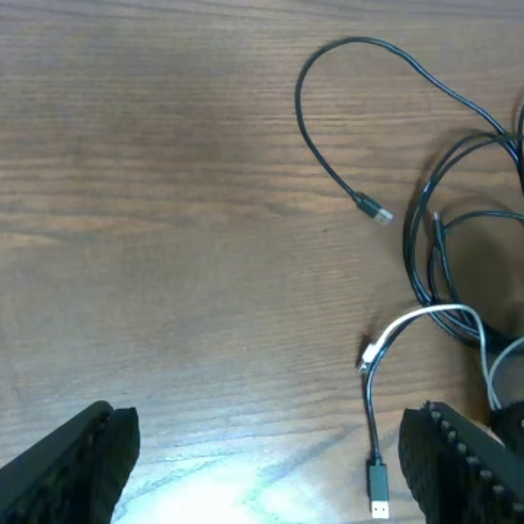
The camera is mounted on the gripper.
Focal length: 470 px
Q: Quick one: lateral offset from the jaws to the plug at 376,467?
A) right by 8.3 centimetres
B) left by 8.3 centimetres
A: A
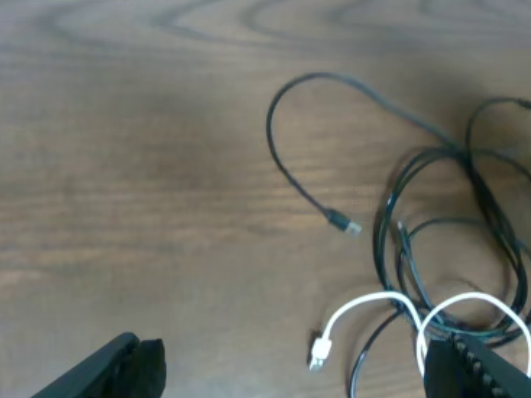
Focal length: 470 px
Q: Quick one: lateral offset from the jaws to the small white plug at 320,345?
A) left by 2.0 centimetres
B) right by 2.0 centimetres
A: B
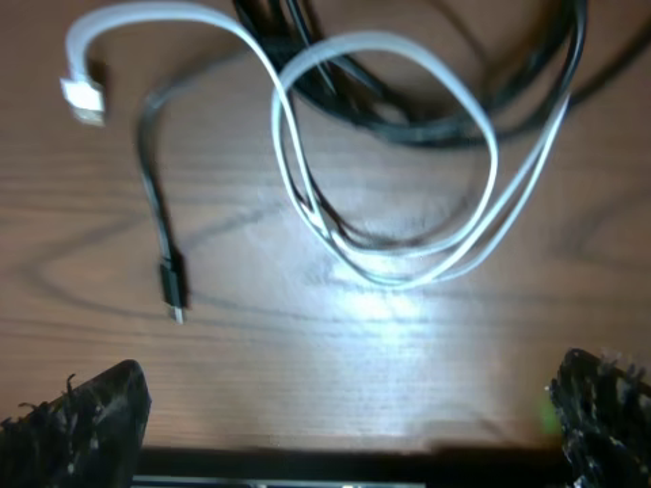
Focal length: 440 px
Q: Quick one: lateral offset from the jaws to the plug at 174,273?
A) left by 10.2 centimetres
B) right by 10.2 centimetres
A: A
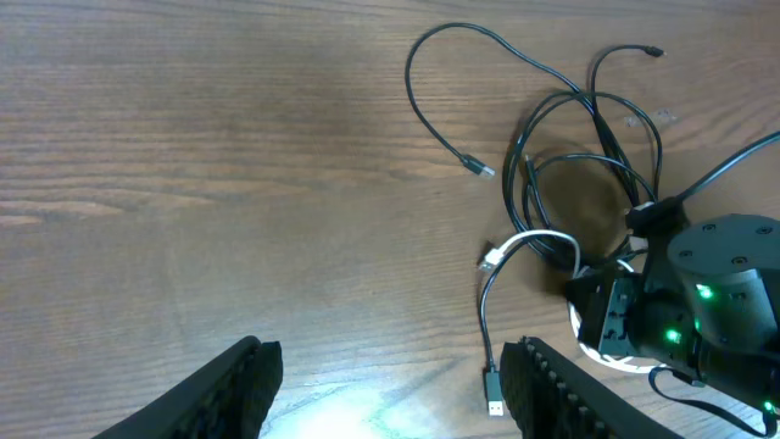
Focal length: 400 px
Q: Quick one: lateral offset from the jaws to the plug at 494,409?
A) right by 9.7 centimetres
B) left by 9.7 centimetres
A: A
